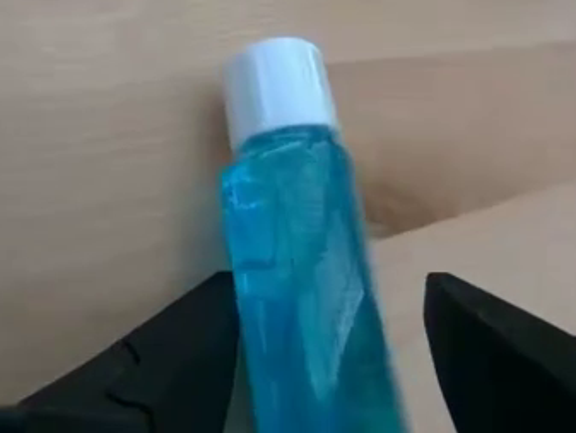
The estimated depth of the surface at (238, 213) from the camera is 9 cm.
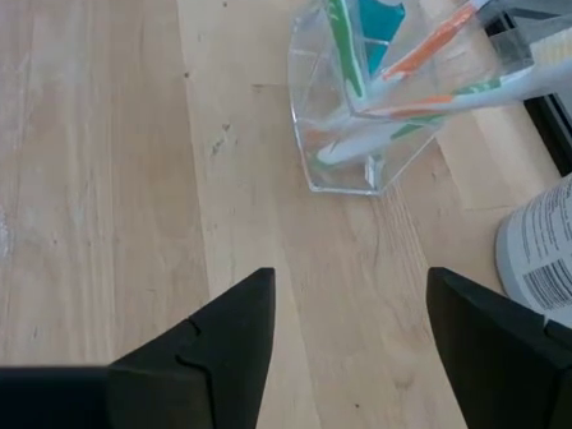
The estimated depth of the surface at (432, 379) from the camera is 23 cm.
